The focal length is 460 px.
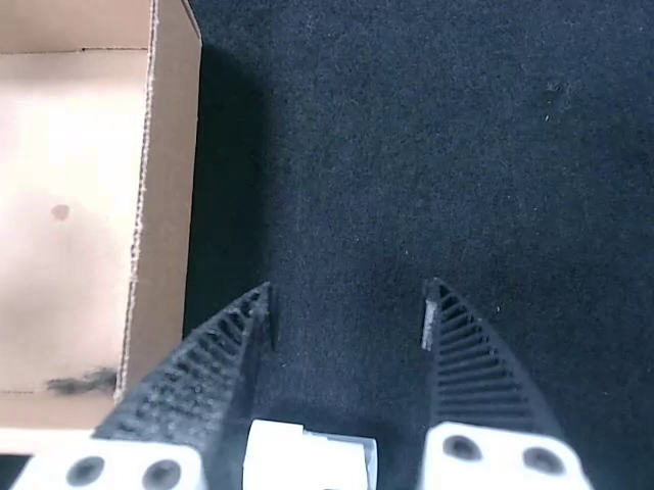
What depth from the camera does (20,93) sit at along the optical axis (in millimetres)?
195

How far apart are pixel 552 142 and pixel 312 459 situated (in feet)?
0.474

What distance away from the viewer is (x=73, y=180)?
18.5cm

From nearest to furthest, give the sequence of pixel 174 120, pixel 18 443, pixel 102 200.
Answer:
pixel 18 443 → pixel 174 120 → pixel 102 200

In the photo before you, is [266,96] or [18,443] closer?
[18,443]

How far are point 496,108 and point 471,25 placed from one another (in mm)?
38

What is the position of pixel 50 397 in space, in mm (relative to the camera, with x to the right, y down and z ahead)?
(-94, 55, 162)

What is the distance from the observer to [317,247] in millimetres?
175

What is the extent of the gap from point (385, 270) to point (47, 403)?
0.122m

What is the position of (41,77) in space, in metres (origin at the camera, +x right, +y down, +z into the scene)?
(-0.116, -0.067, 0.193)

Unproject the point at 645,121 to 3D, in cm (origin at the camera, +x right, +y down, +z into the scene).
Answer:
(12.4, -4.5, 17.8)

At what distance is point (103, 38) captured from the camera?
0.185 metres

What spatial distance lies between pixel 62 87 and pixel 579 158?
208mm

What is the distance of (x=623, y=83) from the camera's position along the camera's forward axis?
0.182 metres

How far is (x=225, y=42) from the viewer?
197 millimetres

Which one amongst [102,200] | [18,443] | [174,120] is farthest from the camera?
[102,200]

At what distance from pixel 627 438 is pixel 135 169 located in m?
0.202

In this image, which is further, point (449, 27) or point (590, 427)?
point (449, 27)

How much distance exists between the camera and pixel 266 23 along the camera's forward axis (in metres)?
0.198

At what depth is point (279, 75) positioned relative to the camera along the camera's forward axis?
0.192 m

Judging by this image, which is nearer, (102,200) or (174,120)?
(174,120)

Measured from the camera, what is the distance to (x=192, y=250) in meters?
0.177

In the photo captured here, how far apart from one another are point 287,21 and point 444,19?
2.56 inches
